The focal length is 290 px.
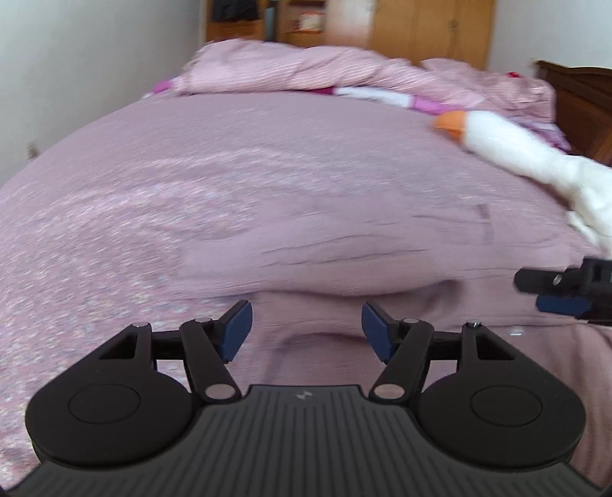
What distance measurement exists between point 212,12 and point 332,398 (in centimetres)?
336.1

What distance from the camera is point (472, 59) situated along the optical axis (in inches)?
80.71

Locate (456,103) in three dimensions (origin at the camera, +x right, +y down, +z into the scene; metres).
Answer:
(0.600, -0.547, 0.937)

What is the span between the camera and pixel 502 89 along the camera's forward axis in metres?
0.902

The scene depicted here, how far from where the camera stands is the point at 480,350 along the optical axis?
8.0cm

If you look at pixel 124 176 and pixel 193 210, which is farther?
pixel 124 176

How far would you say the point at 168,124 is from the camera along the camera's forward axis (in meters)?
0.556

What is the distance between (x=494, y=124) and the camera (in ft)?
1.698

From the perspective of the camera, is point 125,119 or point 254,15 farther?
point 254,15

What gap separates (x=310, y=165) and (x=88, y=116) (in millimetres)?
1933

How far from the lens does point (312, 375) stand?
0.177 metres

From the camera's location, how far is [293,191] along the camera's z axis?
36.2 centimetres

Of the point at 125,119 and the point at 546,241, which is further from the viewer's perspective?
the point at 125,119

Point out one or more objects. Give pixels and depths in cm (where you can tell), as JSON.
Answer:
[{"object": "floral pink bed", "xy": [133, 214], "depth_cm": 29.7}, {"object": "white plush goose", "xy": [528, 153], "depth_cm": 47.7}, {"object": "pink knitted sweater", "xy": [363, 249]}]

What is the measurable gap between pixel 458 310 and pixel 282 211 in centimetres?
20.7

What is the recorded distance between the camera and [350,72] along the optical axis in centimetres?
90.1

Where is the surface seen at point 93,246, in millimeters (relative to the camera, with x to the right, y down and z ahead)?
(-234, 7, 250)

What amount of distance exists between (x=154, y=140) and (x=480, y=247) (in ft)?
1.905
